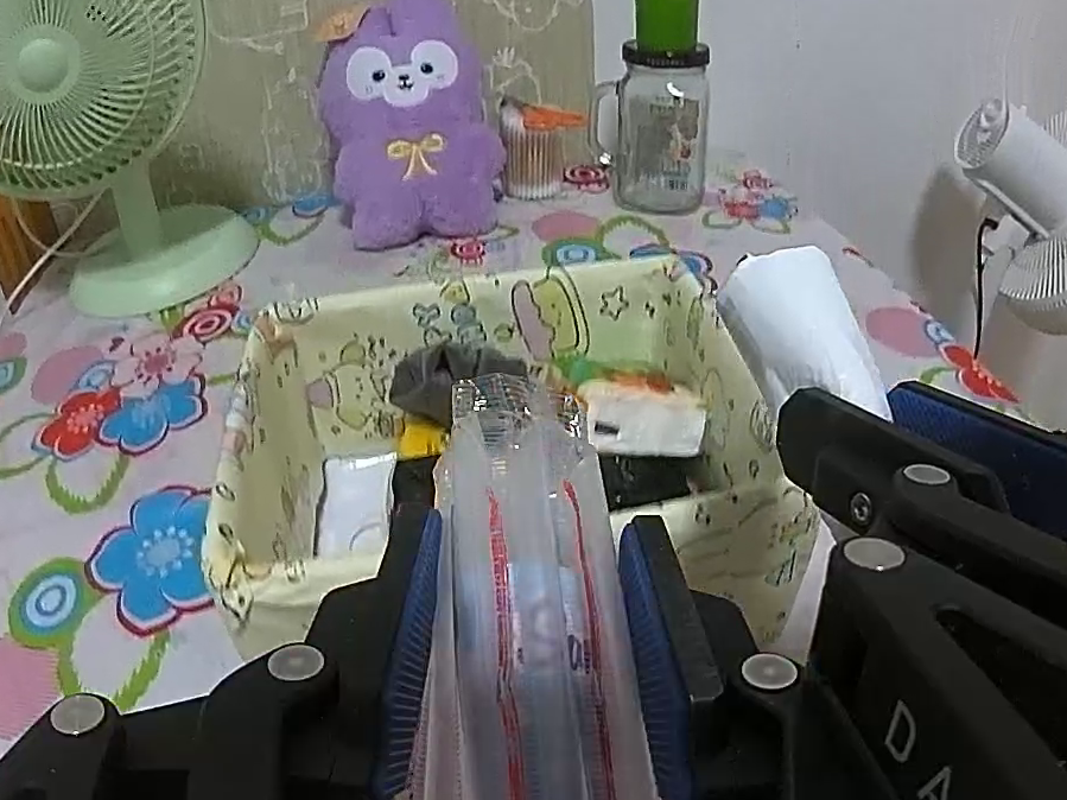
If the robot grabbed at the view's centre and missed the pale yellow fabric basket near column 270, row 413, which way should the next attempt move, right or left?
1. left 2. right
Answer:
1
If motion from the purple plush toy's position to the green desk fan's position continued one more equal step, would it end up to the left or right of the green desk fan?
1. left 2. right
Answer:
1
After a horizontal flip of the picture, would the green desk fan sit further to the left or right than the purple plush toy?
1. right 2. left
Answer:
1
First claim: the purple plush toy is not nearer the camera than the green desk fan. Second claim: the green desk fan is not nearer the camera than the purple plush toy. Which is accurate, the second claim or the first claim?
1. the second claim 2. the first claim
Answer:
2
